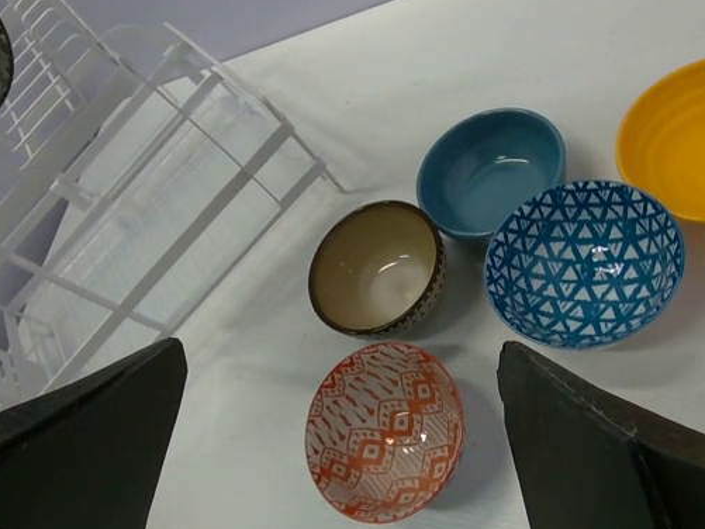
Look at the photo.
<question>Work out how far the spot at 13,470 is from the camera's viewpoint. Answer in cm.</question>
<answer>approximately 7.7cm</answer>
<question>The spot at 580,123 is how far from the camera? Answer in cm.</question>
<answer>approximately 45.5cm</answer>
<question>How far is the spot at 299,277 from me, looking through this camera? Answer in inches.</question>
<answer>approximately 21.0in</answer>
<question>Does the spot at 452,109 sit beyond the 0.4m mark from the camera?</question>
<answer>yes</answer>
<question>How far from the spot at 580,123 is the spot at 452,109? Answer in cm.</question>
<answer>approximately 12.5cm</answer>
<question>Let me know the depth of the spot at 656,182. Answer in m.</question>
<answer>approximately 0.376m</answer>
